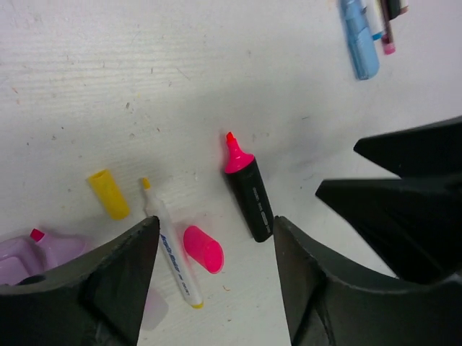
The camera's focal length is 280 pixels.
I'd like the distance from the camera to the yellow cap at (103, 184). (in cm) 16.7cm
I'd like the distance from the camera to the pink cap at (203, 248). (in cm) 19.0cm
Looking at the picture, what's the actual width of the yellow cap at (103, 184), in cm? 1.2cm
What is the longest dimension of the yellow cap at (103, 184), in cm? 3.2cm
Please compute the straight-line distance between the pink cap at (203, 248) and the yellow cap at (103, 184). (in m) 0.075m
